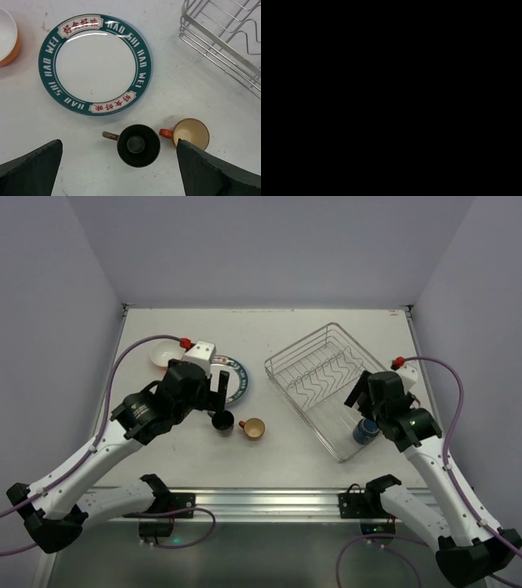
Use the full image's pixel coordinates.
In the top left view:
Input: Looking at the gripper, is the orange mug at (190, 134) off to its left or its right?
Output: The answer is right.
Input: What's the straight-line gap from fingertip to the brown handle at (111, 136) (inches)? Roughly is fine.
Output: Something like 7 in.
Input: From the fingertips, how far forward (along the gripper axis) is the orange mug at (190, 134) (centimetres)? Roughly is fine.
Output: About 14 cm.
